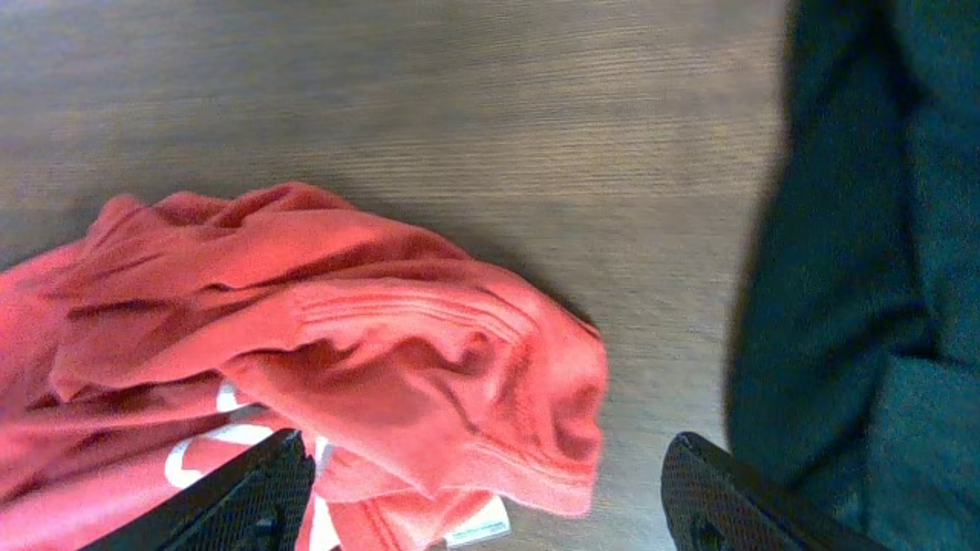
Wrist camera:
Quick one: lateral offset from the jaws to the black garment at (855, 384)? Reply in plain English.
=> The arm's lateral step to align the jaws with the black garment is 14.1 cm right.
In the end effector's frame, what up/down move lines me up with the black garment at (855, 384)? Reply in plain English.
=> The TCP, moving up or down in the end effector's frame to center on the black garment at (855, 384), needs to go 4.6 cm down.
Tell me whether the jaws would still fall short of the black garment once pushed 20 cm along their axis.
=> no
